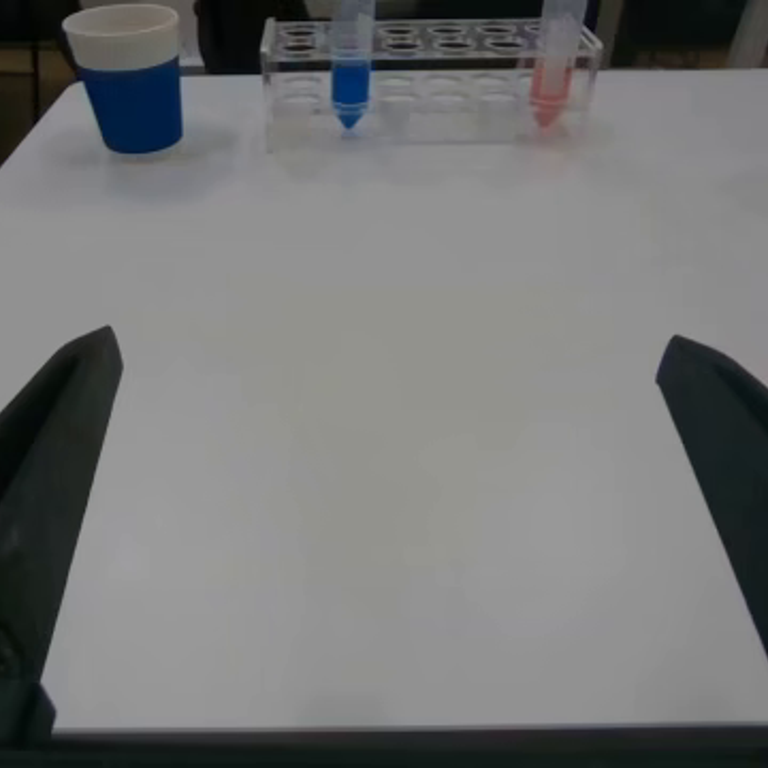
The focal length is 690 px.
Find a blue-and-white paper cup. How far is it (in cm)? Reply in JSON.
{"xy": [124, 62], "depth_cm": 44.9}
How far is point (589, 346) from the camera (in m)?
0.34
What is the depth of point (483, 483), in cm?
28.3
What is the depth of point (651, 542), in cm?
26.1
